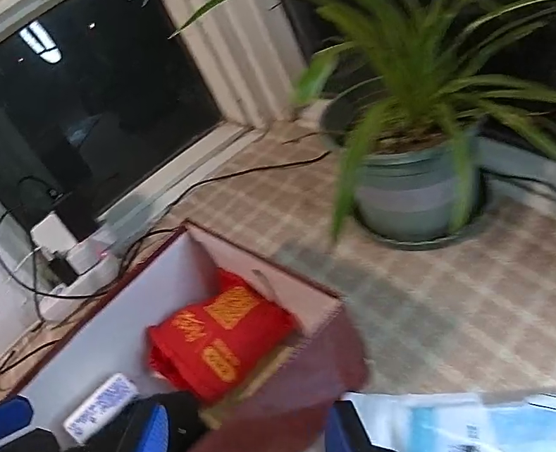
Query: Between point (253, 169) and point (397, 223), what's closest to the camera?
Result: Pretty sure it's point (397, 223).
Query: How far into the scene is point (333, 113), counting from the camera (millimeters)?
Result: Maybe 417 mm.
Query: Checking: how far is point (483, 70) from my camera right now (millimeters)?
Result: 353 mm from the camera.
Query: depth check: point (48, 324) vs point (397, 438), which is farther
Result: I'd go with point (48, 324).
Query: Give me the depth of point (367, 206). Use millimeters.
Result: Approximately 405 mm.
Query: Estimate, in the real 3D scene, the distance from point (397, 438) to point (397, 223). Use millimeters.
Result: Looks like 195 mm.
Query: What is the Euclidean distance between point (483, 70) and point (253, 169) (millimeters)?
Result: Roughly 346 mm.
